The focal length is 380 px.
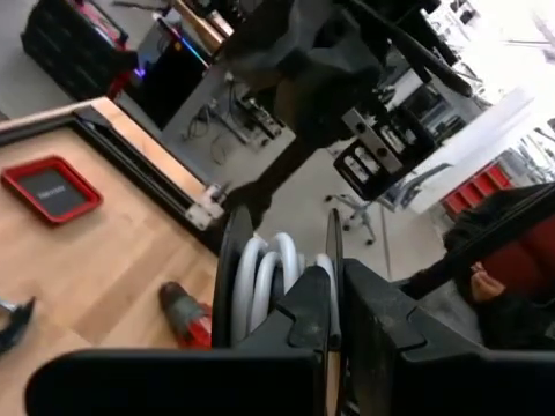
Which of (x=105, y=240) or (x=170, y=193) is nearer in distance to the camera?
(x=105, y=240)

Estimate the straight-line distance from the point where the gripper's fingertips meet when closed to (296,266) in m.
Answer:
0.011

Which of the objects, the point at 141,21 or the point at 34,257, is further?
the point at 141,21

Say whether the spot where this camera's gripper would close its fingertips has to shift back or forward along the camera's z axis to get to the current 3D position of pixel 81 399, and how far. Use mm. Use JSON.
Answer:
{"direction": "back", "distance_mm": 73}

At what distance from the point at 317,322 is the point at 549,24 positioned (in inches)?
214.26

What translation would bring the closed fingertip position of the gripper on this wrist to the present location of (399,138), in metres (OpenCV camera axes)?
(0.059, -0.063, 0.117)

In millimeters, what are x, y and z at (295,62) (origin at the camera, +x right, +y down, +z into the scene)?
(8, -63, 162)

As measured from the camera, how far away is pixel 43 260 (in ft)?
1.787

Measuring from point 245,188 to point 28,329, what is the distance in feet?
1.342

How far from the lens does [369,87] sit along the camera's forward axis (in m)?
0.204

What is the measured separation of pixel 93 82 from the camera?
2.116 m

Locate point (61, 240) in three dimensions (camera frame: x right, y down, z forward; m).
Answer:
(-0.329, 0.050, 0.585)

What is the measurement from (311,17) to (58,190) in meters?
0.592

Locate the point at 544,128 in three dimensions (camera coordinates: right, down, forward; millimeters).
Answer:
(3396, -1011, 4557)

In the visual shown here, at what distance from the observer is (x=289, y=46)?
163 mm

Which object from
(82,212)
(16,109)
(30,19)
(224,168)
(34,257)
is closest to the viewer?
(34,257)

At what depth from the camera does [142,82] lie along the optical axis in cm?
256.9

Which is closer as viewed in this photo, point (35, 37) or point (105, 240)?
point (105, 240)

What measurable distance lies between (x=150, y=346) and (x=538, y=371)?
2.000ft

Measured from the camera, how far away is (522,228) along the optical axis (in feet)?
2.136

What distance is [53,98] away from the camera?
2.081 metres

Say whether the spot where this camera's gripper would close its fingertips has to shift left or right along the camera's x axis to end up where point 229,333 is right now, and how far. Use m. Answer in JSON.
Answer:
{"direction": "left", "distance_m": 0.029}

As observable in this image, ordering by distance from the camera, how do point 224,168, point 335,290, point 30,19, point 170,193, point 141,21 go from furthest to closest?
point 141,21
point 224,168
point 30,19
point 170,193
point 335,290

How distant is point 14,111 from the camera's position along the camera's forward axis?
182.7cm

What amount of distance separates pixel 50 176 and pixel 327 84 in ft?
2.006

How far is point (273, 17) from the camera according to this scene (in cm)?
19.0

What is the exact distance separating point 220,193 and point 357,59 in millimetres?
767
